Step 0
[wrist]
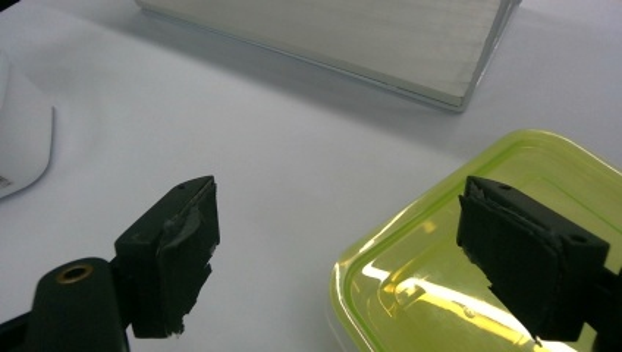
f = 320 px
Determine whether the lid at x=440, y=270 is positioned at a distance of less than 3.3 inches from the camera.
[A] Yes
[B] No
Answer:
[B]
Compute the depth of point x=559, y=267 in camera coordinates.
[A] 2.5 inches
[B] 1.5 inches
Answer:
[A]
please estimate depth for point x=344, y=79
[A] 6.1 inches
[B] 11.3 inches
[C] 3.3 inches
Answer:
[B]
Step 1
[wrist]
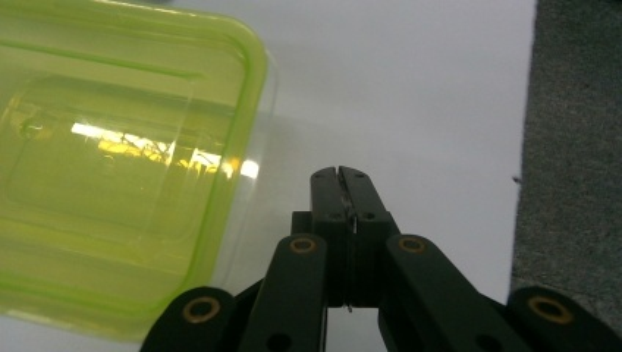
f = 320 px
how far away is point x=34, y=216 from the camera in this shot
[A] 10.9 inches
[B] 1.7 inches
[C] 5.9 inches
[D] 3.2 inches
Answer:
[C]
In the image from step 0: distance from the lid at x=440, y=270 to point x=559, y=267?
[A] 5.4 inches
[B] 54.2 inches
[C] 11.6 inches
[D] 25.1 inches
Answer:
[A]
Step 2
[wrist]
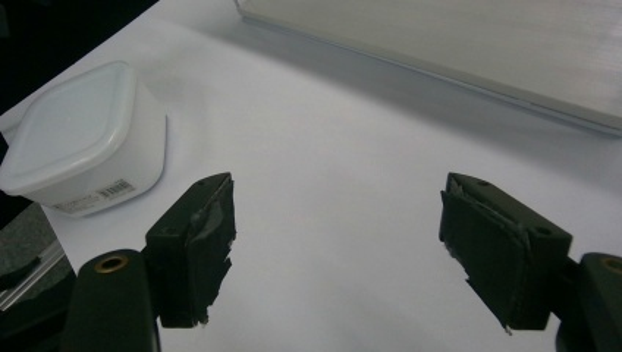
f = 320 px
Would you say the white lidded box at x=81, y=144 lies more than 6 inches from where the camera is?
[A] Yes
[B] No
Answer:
[A]
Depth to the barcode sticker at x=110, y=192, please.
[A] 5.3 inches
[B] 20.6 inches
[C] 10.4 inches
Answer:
[C]
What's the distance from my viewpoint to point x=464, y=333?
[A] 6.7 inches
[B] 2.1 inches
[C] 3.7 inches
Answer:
[A]
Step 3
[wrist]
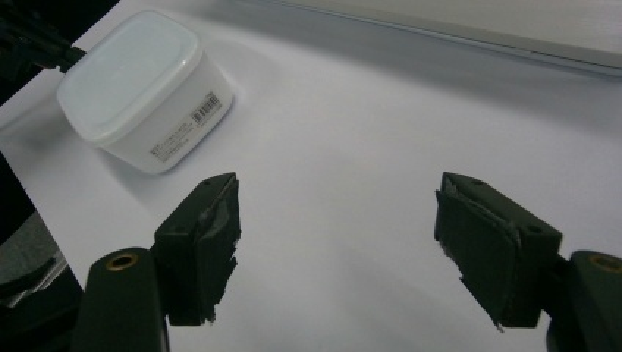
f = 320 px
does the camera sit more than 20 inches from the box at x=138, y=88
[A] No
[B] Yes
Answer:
[A]
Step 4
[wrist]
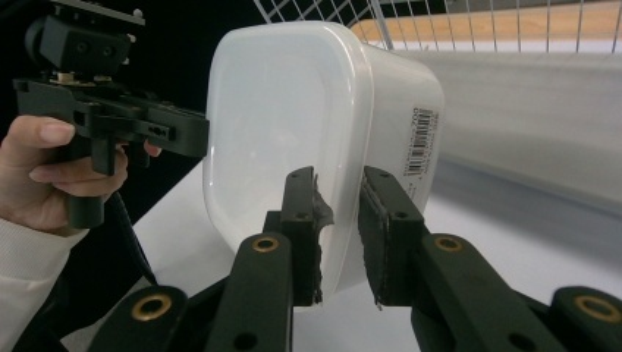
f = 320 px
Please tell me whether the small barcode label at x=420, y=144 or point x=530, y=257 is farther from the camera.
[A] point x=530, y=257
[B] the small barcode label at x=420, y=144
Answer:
[A]
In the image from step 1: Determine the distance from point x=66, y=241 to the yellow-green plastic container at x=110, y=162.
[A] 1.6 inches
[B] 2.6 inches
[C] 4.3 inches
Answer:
[A]
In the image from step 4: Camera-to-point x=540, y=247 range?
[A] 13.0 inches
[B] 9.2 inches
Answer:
[B]
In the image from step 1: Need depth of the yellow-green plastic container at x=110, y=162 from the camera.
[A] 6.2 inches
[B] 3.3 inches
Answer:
[A]
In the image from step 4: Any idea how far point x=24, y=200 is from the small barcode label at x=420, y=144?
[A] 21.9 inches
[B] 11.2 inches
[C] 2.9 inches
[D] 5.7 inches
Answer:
[B]
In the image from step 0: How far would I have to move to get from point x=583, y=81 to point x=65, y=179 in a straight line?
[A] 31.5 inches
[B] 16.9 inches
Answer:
[B]
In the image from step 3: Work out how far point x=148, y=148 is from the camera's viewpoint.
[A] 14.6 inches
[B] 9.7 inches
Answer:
[B]
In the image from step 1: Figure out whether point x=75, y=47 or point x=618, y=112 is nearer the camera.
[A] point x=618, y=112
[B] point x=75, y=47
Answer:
[B]
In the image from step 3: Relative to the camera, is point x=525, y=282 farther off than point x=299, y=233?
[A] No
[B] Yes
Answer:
[A]
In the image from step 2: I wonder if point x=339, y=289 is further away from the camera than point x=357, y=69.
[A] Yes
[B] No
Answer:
[B]
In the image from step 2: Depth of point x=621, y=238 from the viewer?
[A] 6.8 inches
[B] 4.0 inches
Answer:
[A]
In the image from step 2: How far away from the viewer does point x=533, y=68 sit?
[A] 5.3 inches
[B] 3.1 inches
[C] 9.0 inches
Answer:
[C]
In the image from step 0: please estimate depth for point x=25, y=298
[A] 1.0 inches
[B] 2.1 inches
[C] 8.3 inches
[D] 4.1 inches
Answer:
[C]
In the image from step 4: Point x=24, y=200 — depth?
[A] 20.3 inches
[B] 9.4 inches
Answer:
[B]
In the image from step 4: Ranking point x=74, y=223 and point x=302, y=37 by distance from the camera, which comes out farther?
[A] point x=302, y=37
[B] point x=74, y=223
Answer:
[B]
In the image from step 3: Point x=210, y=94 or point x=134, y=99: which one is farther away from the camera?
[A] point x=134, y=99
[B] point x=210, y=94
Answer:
[B]
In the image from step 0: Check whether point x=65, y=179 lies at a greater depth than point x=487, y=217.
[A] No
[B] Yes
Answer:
[B]
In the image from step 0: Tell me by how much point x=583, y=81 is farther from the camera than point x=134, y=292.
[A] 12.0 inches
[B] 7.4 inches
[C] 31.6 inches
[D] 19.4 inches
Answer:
[B]
